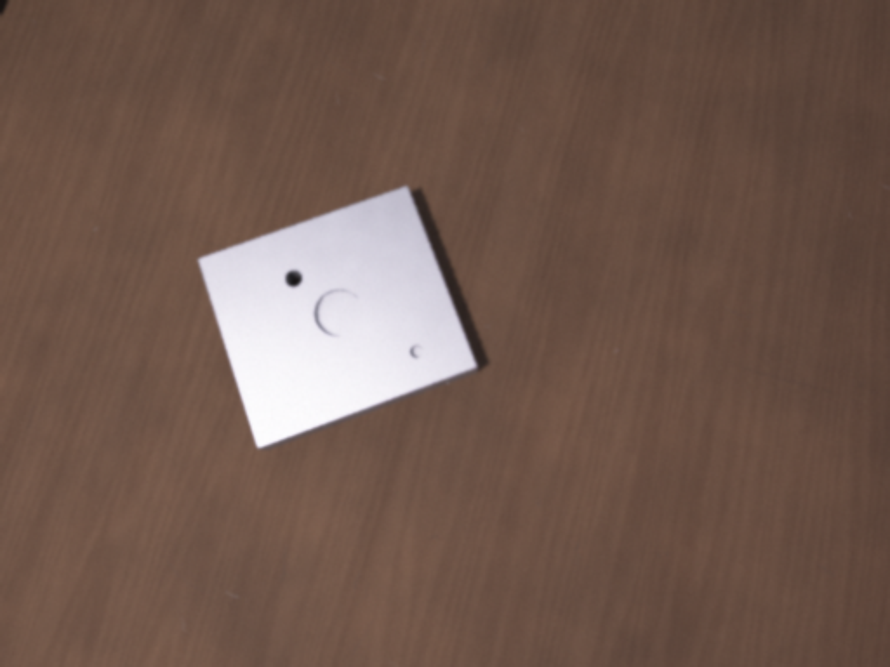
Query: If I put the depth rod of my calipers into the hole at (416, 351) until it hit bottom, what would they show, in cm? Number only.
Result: 0.4
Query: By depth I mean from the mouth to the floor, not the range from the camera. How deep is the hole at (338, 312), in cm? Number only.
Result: 0.4
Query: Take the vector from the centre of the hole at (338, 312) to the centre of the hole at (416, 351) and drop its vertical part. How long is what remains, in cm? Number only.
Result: 3.7
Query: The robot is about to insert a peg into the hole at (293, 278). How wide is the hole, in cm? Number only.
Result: 0.8
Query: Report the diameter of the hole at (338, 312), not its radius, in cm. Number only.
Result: 2.1
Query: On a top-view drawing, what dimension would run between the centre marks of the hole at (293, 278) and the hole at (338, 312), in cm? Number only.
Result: 2.5
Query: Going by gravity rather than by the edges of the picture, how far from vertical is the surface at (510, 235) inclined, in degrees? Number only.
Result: 90
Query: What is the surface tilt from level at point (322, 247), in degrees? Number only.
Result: 0
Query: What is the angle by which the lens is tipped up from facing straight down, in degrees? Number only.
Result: 11
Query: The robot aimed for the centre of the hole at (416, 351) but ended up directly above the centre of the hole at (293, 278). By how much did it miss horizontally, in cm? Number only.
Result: 6.1
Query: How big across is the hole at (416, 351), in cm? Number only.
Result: 0.6
